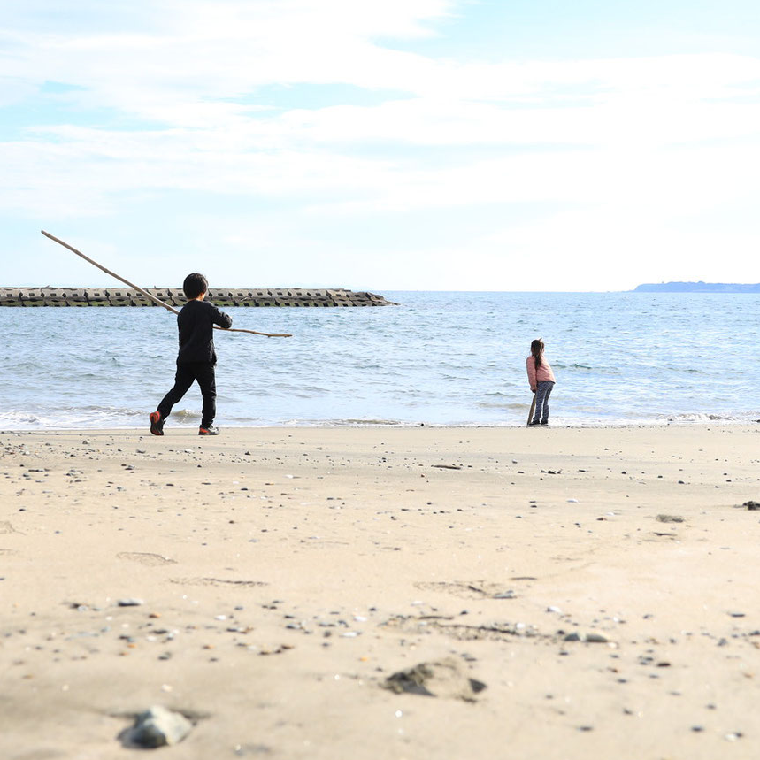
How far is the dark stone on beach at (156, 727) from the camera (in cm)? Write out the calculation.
Opposite edges: (119, 736), (193, 722)
Real size ≈ 22.7 cm
Size in pixels = sqrt((193 - 119)^2 + (736 - 722)^2) = 75 px
Focal length ≈ 1040 px
Distance = focal length * real size / size in pixels = 1040 * 22.7 / 75 = 314.8 cm
